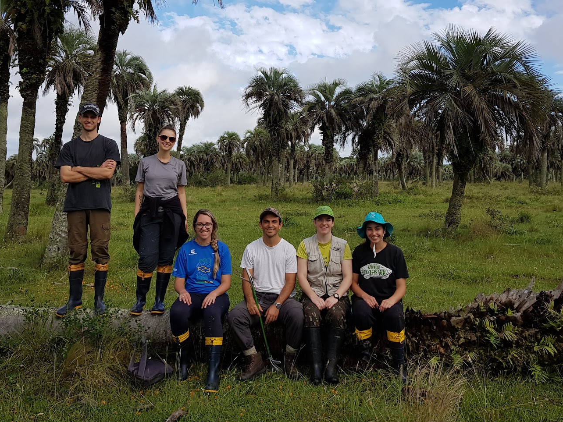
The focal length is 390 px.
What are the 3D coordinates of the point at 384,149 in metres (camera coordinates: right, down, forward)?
(7.32, -4.41, 27.63)

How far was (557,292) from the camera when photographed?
11.7 feet

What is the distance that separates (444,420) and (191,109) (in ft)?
106

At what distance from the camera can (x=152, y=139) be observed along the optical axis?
28.4m

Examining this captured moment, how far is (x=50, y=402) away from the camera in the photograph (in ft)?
9.70

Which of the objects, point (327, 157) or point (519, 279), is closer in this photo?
point (519, 279)

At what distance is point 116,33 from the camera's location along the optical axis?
6.65 metres

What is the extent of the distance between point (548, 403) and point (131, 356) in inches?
133

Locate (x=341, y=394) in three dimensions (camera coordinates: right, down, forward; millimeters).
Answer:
(474, 1452, 3070)

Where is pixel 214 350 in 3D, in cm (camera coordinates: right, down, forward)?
(-58, 120, 333)

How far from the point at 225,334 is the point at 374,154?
80.2ft

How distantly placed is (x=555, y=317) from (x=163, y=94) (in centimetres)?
2792

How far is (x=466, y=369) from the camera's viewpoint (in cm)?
337

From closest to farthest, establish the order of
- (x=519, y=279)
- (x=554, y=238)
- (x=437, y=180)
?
(x=519, y=279)
(x=554, y=238)
(x=437, y=180)

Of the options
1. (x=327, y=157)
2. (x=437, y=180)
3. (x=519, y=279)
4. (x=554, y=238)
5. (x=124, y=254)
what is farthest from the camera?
(x=437, y=180)

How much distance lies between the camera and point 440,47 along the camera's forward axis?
990cm

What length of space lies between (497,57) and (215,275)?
366 inches

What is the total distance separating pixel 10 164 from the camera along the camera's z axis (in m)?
64.7

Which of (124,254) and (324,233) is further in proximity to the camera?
(124,254)

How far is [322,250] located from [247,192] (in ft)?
93.6

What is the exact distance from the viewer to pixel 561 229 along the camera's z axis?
10.9m

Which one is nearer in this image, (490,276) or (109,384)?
(109,384)

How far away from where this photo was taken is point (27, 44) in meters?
8.10
